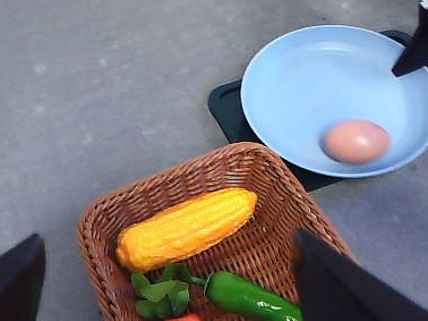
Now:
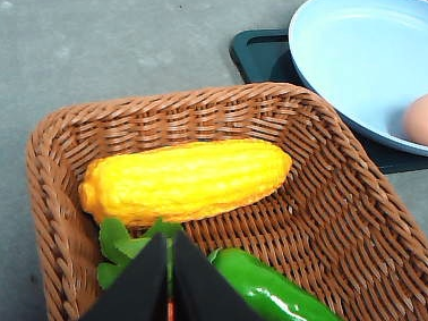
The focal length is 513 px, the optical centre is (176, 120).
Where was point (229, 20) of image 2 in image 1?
[205, 79]
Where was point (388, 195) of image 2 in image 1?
[317, 215]
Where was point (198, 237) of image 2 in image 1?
[200, 264]
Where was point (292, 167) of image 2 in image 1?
[259, 199]
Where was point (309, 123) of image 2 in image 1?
[263, 168]
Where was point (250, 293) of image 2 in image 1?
[233, 300]
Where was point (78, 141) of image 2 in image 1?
[109, 218]
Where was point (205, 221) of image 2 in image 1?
[203, 253]
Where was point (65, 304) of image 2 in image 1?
out of view
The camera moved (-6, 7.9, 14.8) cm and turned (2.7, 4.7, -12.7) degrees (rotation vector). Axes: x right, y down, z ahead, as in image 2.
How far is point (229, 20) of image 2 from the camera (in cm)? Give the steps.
Match in image 1: (205, 79)
Lens distortion: small
Without the rotation = (205, 79) rotated by (-2.7, -4.7, 12.7) degrees = (169, 106)
Disparity in y = 106 - 20 = 86 px
Pixels from centre = 106 - 120 = -14 px
Depth = (focal length * move down - pixels from centre * move ahead) / disparity = (513 * 7.9 - (-14) * 14.8) / 86 = (4052.7 - (-207.2)) / 86 = 4259.9 / 86 = 49.5 cm
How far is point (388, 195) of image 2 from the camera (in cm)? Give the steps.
Match in image 1: (317, 215)
Lens distortion: small
Without the rotation = (317, 215) rotated by (-2.7, -4.7, 12.7) degrees = (248, 262)
Disparity in x = 248 - 388 = -140 px
Pixels from centre = 248 - 176 = 72 px
Depth = (focal length * move right - pixels from centre * move ahead) / disparity = (513 * (-6) - 72 * 14.8) / (-140) = (-3078 - 1065.6) / (-140) = -4143.6 / (-140) = 29.6 cm
